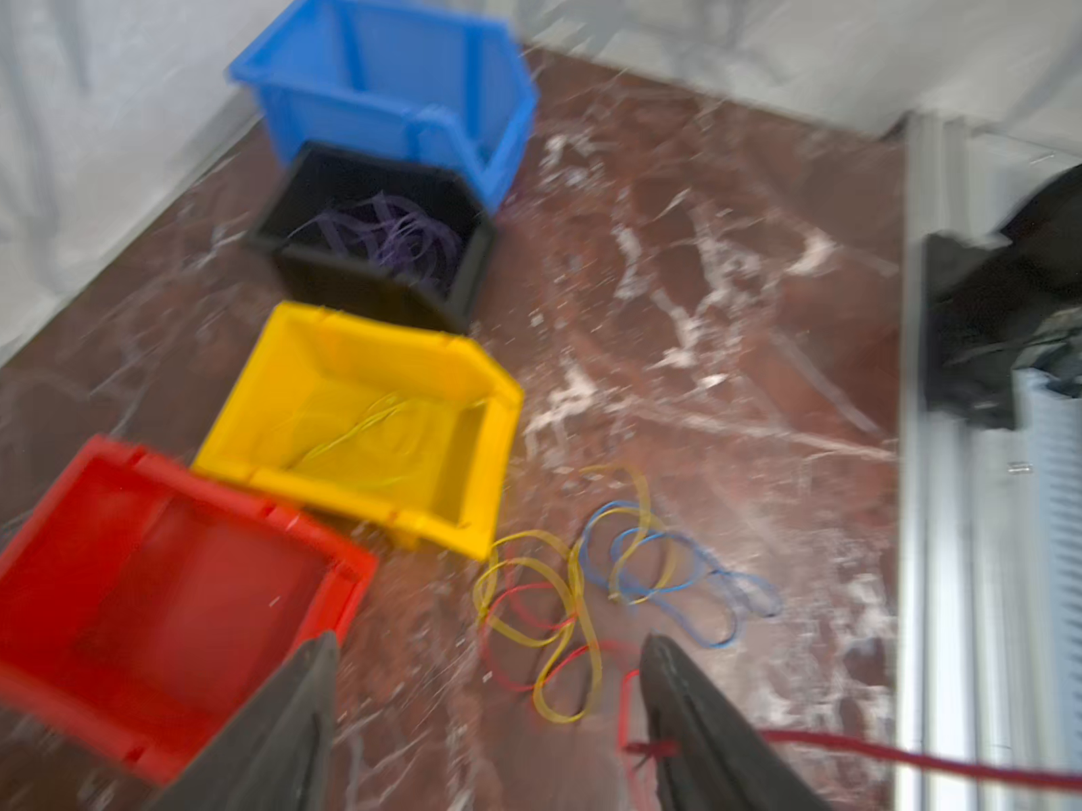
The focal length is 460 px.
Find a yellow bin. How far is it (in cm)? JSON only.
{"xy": [368, 418], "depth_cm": 36.8}
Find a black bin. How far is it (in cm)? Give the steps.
Location: (336, 176)
Opposite edges: (266, 210), (486, 262)
Size in the image = sqrt((486 - 266)**2 + (262 - 210)**2) = 226 px
Physical size ~ 18.3 cm
Distance = focal length * physical size / size in the image = 460 * 18.3 / 226 = 37.2 cm
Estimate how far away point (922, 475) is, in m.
0.355
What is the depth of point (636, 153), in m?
0.521
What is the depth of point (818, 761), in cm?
27.5
